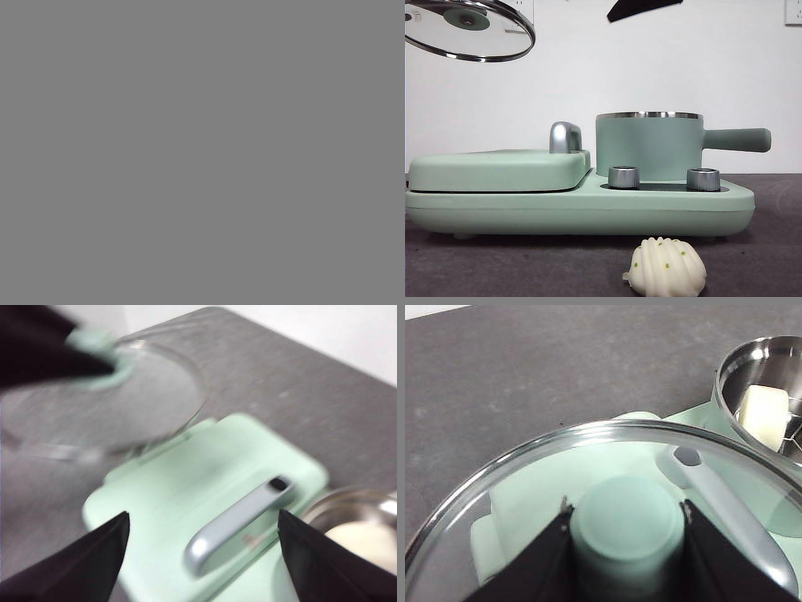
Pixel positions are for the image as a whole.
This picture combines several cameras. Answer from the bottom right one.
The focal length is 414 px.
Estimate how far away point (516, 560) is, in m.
0.09
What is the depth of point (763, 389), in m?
0.36
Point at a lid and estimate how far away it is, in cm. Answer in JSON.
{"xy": [511, 499], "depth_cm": 17.1}
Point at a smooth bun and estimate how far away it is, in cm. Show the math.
Location: (762, 417)
Opposite edges: (741, 405), (787, 423)
Size in pixels = √((787 - 741)² + (423 - 405)²) = 49 px
Physical size ≈ 4.0 cm
Distance = focal length · physical size / size in pixels = 414 · 4.0 / 49 = 33.8 cm
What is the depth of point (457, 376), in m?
0.54
